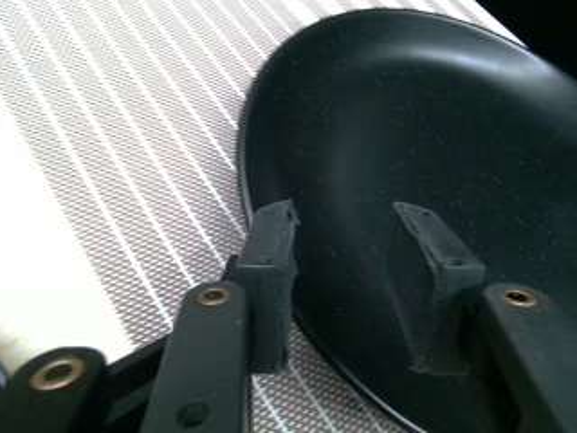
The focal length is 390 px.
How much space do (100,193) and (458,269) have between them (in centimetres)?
12.8

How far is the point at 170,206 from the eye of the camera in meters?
0.150

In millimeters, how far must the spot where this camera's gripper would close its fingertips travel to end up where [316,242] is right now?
15

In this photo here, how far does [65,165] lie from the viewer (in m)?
0.150

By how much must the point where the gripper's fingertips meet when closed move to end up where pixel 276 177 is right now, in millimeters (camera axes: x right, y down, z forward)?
(-20, -20, 21)

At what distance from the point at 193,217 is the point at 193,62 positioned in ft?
0.280

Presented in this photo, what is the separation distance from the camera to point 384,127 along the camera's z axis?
0.571 ft

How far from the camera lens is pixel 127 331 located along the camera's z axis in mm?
126

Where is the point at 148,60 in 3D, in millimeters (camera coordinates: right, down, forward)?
(-65, -73, 185)

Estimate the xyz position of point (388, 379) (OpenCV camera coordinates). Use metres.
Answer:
(0.026, 0.042, 0.099)

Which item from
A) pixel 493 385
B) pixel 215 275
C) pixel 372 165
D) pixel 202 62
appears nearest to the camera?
pixel 493 385

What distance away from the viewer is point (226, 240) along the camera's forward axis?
0.485 ft

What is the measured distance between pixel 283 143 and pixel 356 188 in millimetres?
33

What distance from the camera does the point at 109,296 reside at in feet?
0.427

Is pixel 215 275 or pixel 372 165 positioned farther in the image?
pixel 372 165

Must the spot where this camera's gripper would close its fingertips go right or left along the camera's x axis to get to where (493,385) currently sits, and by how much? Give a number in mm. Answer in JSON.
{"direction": "right", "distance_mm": 17}

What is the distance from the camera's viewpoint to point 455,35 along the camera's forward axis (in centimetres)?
20.2

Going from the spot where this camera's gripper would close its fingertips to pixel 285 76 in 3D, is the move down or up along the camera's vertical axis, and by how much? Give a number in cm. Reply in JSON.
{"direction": "up", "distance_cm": 6.4}

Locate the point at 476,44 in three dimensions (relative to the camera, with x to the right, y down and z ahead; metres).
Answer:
(0.101, -0.092, 0.203)

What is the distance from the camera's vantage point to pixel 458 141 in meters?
0.179

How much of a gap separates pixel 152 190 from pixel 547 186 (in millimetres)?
176

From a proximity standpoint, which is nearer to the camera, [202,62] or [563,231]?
[563,231]

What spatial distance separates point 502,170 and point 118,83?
0.584 feet

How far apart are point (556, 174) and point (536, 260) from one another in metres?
0.051

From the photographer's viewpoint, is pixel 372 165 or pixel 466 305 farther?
pixel 372 165

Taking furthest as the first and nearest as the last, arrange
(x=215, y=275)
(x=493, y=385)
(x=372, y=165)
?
(x=372, y=165) > (x=215, y=275) > (x=493, y=385)

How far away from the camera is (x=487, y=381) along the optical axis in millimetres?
63
